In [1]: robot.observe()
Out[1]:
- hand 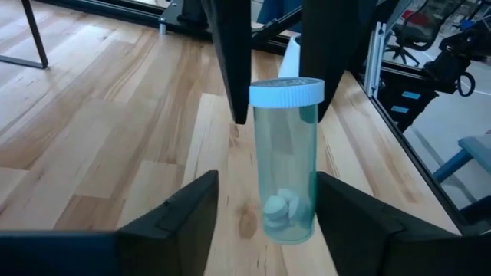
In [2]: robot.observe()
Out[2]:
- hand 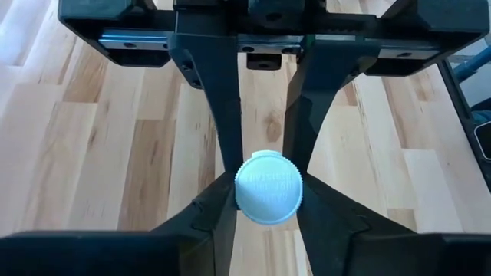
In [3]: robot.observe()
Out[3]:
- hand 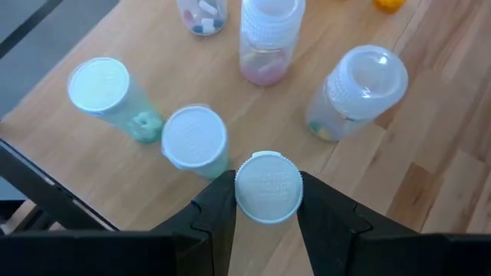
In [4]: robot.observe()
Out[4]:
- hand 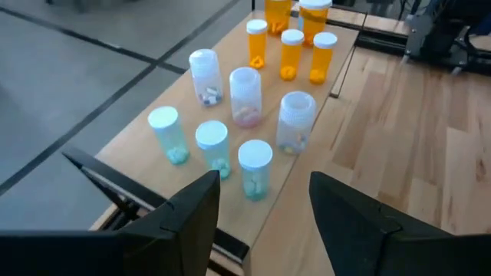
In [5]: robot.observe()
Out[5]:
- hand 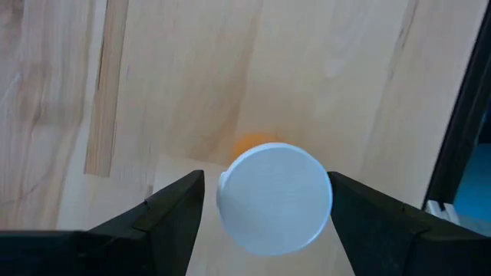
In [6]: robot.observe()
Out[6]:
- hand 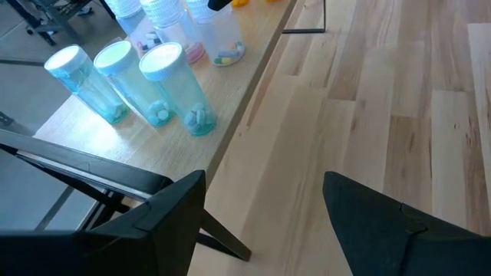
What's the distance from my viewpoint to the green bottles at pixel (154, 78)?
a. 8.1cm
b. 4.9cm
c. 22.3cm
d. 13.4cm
d

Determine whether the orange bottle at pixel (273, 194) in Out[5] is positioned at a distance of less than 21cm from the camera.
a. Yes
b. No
a

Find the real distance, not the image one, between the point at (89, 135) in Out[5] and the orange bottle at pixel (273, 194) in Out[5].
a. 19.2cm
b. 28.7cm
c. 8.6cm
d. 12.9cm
d

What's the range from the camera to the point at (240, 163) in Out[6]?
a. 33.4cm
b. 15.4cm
a

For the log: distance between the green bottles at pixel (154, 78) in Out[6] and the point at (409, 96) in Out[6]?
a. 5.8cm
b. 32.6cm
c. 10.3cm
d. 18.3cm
b

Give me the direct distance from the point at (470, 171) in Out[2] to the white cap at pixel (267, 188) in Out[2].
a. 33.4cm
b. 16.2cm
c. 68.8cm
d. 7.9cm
a

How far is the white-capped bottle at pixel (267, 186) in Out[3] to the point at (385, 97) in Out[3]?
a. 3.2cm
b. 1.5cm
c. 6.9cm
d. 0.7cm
c

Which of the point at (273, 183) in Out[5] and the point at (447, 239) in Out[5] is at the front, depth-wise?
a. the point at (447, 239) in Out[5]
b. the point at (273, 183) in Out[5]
a

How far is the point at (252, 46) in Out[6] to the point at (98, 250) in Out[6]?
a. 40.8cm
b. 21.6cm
b

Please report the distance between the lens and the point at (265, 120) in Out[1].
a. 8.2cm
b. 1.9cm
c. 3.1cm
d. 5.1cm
a

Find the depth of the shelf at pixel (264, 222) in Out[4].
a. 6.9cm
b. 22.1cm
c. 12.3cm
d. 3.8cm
b

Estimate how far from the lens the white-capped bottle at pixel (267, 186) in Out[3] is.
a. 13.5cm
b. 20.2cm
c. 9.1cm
c

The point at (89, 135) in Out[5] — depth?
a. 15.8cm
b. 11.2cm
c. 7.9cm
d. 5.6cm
a

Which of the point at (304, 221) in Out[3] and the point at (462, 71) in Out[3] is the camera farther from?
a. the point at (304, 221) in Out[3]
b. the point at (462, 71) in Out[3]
b

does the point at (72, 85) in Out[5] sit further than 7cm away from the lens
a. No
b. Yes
b

